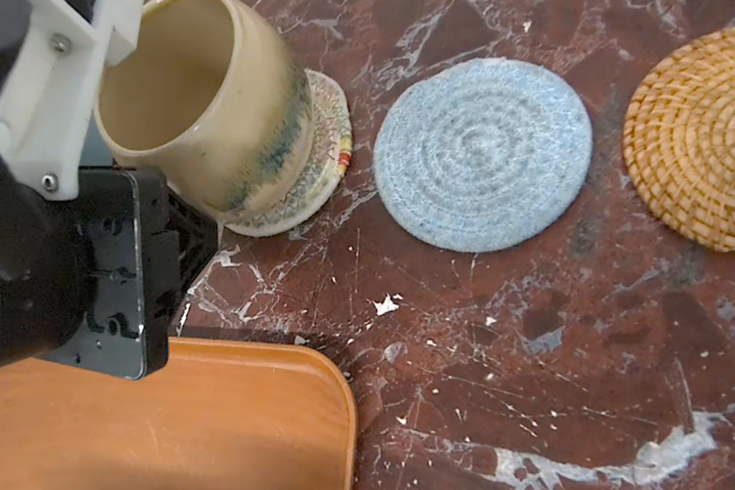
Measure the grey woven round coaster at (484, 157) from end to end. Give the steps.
Actual size ≈ 10.2 cm
Edges: (446, 70), (522, 241)
Size in the image = √((522 − 446)² + (241 − 70)²) = 187 px
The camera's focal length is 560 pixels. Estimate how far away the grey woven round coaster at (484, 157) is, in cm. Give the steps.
Distance from the camera = focal length × actual size ÷ size in the image = 560 × 10.2 ÷ 187 = 30.5 cm
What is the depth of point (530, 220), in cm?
26.8
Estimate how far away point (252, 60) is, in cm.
24.2
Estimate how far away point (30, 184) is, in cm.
19.0
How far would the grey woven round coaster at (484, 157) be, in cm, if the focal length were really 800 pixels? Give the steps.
Distance from the camera = focal length × actual size ÷ size in the image = 800 × 10.2 ÷ 187 = 43.6 cm
